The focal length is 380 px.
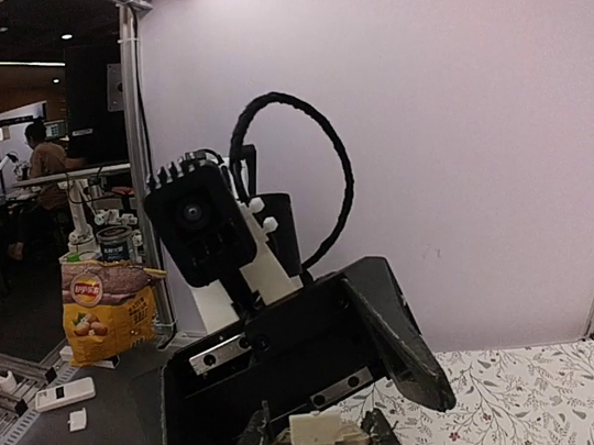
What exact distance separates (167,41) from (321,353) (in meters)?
0.685

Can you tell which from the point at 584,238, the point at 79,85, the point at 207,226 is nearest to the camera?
the point at 207,226

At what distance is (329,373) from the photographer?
17.4cm

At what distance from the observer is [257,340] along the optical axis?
16.2 centimetres

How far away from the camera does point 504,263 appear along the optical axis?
0.698m

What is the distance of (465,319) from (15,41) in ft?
16.067

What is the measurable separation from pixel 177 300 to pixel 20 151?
3.678 metres

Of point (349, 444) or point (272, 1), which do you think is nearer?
point (349, 444)

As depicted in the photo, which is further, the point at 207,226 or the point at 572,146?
the point at 572,146

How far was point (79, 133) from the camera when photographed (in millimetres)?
744

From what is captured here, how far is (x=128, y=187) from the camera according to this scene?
84.9 centimetres

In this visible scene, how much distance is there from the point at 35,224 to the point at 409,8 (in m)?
3.829

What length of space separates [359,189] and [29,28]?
182.87 inches

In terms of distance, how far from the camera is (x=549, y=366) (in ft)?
1.977

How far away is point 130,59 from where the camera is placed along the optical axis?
645 mm

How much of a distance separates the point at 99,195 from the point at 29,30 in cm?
410.5

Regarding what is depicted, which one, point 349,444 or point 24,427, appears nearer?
point 349,444

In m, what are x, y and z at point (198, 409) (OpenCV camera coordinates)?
(-0.048, 0.089, 0.161)

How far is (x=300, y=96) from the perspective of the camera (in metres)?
0.654

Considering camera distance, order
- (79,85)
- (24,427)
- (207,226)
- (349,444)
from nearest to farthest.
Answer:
1. (349,444)
2. (207,226)
3. (24,427)
4. (79,85)

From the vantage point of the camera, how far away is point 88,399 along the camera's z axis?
593 mm

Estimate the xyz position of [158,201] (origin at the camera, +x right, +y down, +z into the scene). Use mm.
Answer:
(-56, -9, 145)

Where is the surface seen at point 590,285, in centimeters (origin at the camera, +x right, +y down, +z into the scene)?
(68.4, 14.3, 68.2)
